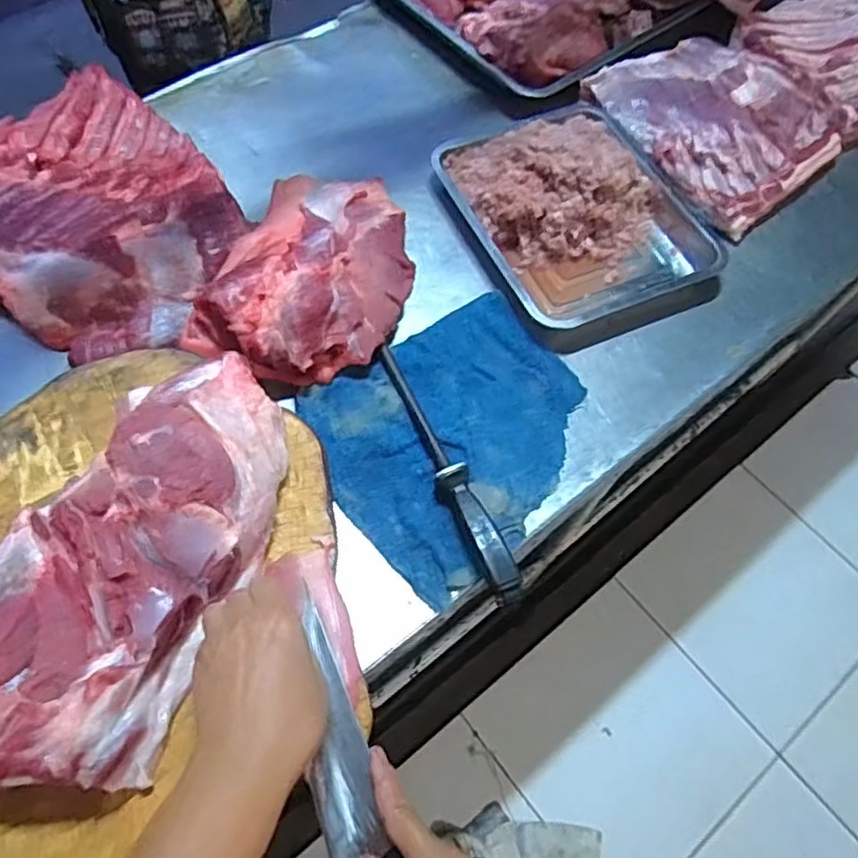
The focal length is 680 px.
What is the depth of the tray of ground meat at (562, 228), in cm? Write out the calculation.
Opposite edges: (517, 122), (643, 326)
Physical size ≈ 28.0 cm
Apparent size = sqrt((643 - 517)^2 + (326 - 122)^2) = 240 px
Depth = focal length * physical size / apparent size = 680 * 28.0 / 240 = 79.3 cm
